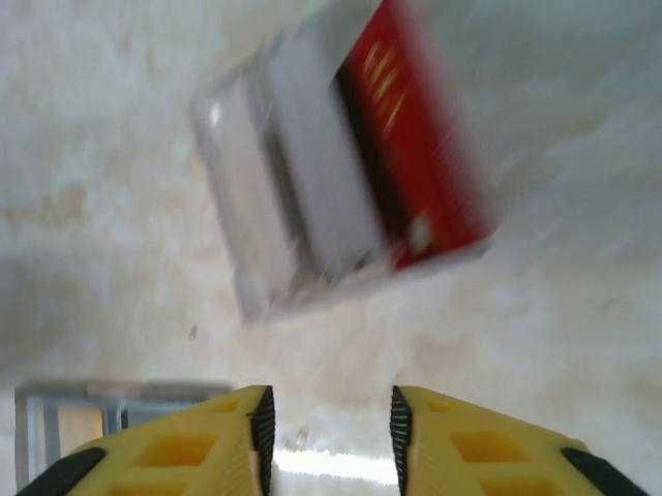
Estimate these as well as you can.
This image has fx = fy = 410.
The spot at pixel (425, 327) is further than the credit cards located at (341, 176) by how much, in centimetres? 5.8
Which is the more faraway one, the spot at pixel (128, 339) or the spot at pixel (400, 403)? spot at pixel (128, 339)
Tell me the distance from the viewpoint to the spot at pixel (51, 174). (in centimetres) 26.8
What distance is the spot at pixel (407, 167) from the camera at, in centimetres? 13.2
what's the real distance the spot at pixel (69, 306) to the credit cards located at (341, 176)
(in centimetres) 22.2
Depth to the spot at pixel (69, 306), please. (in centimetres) 26.0
